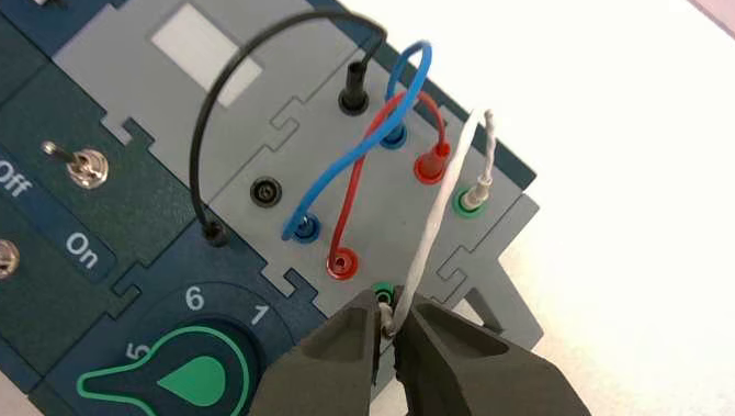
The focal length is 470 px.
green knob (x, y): (184, 382)
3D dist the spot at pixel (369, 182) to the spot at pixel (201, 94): 8.5 centimetres.
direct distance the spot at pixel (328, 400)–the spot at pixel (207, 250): 14.2 centimetres.
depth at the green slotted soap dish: No green slotted soap dish in this image.
